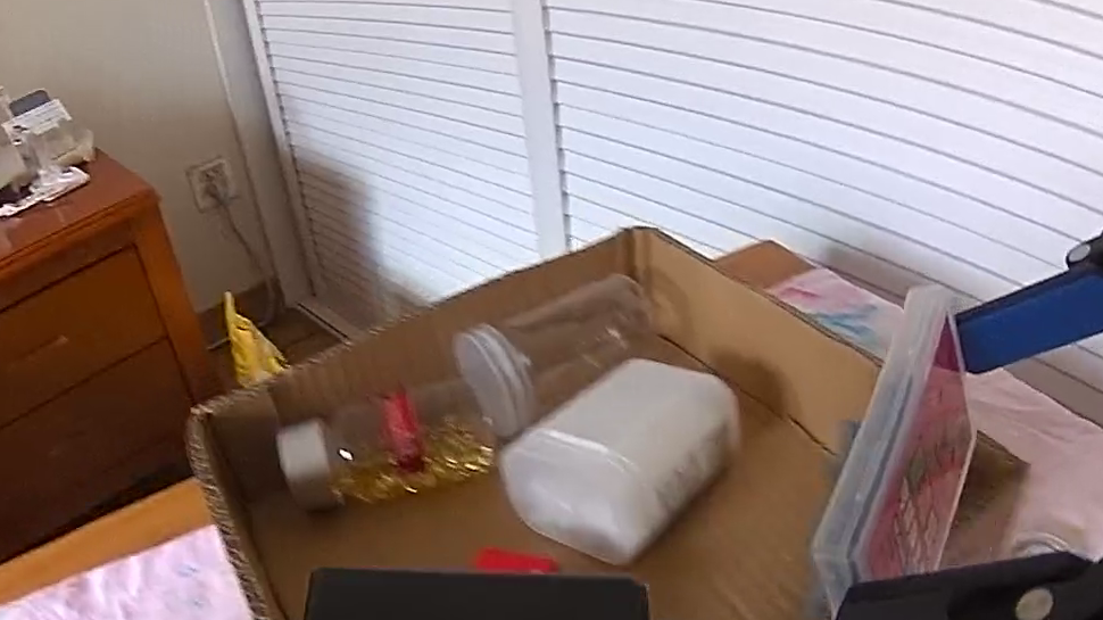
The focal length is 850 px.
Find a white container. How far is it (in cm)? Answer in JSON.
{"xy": [602, 477], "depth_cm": 31.4}
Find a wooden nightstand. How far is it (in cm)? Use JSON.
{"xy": [46, 369], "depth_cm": 101.1}
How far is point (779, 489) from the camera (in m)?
0.349
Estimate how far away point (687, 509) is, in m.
0.351
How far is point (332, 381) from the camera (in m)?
0.388
